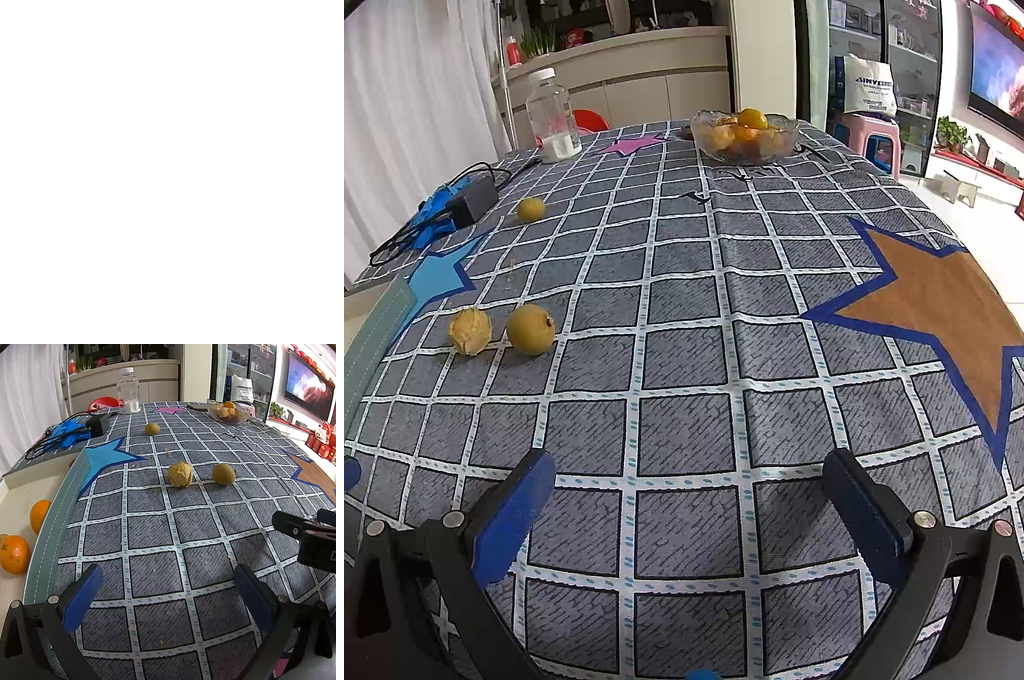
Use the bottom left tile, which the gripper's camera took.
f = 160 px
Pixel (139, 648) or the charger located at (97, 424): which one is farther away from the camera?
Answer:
The farther one is the charger located at (97, 424).
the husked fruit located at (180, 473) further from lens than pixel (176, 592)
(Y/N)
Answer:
Y
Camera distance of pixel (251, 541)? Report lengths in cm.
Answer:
That's 12.8 centimeters.
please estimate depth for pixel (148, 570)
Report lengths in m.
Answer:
Approximately 0.113 meters.
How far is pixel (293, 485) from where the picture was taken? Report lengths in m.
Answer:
Somewhere near 0.190 meters.
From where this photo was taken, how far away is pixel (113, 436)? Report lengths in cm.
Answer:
About 28.6 centimeters.
